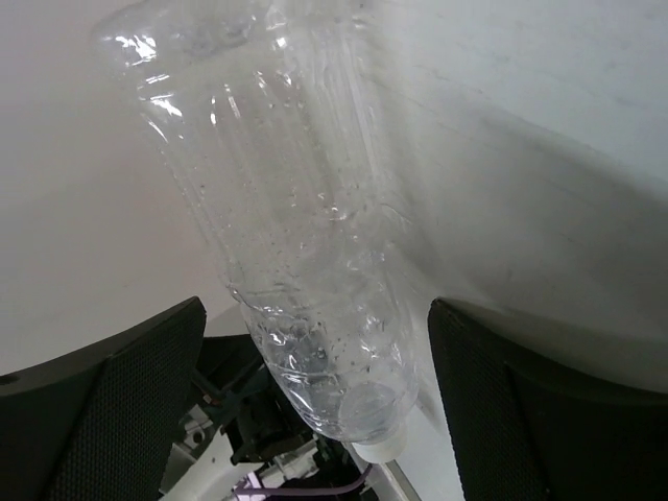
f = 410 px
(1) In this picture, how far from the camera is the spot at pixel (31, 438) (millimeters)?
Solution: about 62mm
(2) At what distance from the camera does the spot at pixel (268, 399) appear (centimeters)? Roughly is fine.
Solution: about 55cm
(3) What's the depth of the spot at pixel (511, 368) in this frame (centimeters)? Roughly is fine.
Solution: about 8cm
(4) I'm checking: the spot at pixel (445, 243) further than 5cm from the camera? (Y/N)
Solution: Y
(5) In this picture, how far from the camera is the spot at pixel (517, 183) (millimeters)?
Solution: about 79mm
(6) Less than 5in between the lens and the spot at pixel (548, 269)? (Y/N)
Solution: Y
